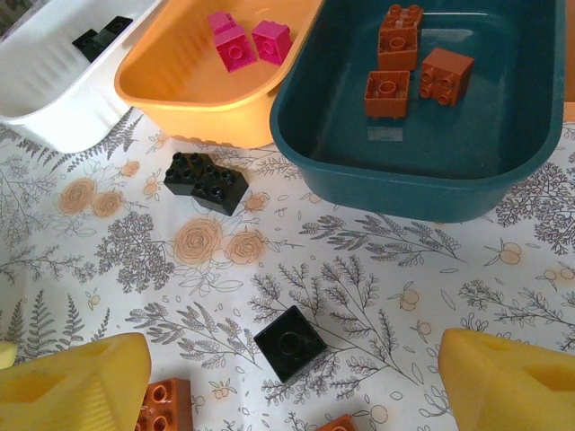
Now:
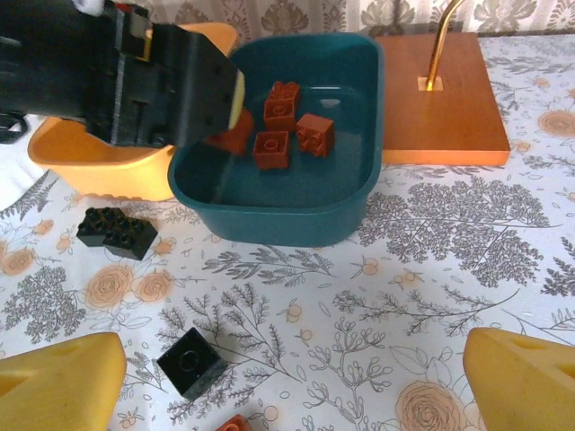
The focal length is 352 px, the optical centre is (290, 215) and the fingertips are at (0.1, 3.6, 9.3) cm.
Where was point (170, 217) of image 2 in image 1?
[262, 168]
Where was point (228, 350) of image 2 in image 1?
[329, 332]
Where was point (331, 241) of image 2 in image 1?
[461, 218]
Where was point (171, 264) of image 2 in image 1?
[263, 223]
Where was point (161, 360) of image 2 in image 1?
[258, 337]
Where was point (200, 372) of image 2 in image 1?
[303, 359]
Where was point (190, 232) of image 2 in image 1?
[285, 187]
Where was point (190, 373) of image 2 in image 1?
[290, 358]
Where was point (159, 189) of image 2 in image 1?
[252, 135]
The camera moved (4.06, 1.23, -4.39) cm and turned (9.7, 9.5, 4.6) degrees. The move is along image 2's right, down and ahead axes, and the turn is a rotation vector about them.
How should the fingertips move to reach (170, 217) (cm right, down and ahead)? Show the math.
Match in image 1: (262, 168)
Lens distortion: small
Corrected for the turn = (262, 168) rotated by (-9.7, -9.5, -4.6) degrees = (201, 232)
Shift in x = 201 − 170 = 31 px
Pixels from centre = 201 − 290 = -89 px
Depth = (focal length × move right − pixels from centre × move ahead) / shift = (352 × 4.06 − (-89) × (-4.39)) / 31 = (1429.12 − 390.71) / 31 = 1038.41 / 31 = 33.5 cm
Right of the camera = (x − centre x) × depth / focal length = (170 − 290) × 33.5 / 352 = -11.4 cm
Down from the camera = (y − centre y) × depth / focal length = (217 − 215) × 33.5 / 352 = 0.2 cm
From the fingertips = (right, down, depth) − fingertips = (-11.4, 0.2, 33.5) − (0.1, 3.6, 9.3) = (-11.5, -3.4, 24.2) cm
Between the fingers? no
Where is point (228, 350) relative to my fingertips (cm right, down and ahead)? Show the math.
Match in image 1: (329, 332)
Lens distortion: small
Corrected for the turn = (329, 332) rotated by (-9.7, -9.5, -4.6) degrees = (283, 400)
Shift in x = 283 − 228 = 55 px
Pixels from centre = 283 − 290 = -7 px
Depth = (focal length × move right − pixels from centre × move ahead) / shift = (352 × 4.06 − (-7) × (-4.39)) / 55 = (1429.12 − 30.73) / 55 = 1398.39 / 55 = 25.4 cm
Right of the camera = (x − centre x) × depth / focal length = (228 − 290) × 25.4 / 352 = -4.5 cm
Down from the camera = (y − centre y) × depth / focal length = (350 − 215) × 25.4 / 352 = 9.7 cm
From the fingertips = (right, down, depth) − fingertips = (-4.5, 9.7, 25.4) − (0.1, 3.6, 9.3) = (-4.6, 6.1, 16.1) cm
Between the fingers? no
